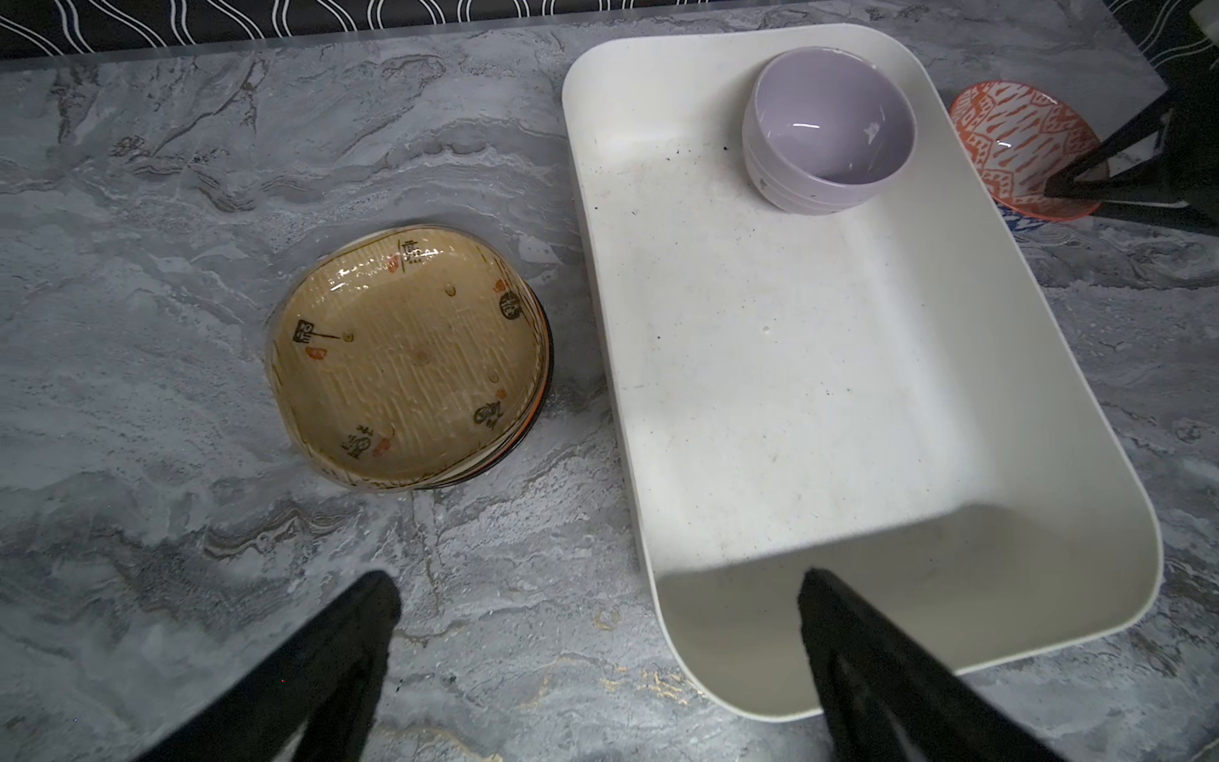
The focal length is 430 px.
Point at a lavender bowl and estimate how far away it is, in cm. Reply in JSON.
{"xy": [827, 128], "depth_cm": 32.3}
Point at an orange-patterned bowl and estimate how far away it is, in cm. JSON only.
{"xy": [1022, 133], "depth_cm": 34.0}
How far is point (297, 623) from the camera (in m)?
0.240
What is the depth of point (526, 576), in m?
0.254
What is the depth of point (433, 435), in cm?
25.2
